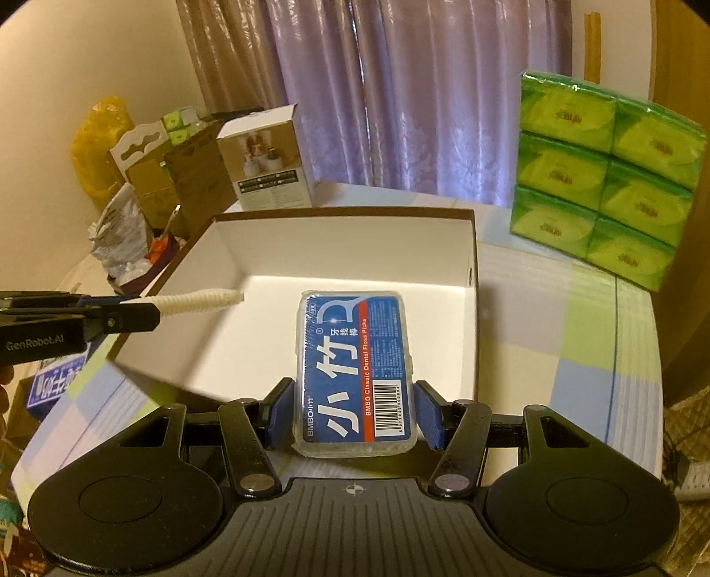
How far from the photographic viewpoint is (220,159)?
122.6 cm

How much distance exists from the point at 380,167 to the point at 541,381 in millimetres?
1335

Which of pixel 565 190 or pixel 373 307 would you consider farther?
pixel 565 190

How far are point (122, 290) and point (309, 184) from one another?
83.5cm

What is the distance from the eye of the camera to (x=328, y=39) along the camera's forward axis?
1048 millimetres

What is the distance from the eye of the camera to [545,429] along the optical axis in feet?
0.25

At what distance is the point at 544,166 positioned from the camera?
0.37 metres

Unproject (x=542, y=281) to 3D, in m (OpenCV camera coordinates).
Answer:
(0.255, -0.035, 0.398)

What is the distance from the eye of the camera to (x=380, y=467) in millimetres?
245

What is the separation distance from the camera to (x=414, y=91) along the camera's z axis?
1.14 meters

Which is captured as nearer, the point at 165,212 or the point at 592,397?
the point at 592,397

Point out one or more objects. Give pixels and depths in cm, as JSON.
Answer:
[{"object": "dental floss pick box", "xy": [355, 369], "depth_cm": 13.8}, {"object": "checked cloth", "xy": [573, 337], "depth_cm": 33.2}]

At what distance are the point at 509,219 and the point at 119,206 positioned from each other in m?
1.21

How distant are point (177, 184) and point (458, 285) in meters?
1.08

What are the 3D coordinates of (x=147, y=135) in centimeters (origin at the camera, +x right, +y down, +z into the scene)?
(-96.2, -80.0, 117.5)

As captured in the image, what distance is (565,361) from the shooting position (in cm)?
31.5

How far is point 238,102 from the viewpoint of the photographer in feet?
5.02

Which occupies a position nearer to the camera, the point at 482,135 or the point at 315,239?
the point at 315,239
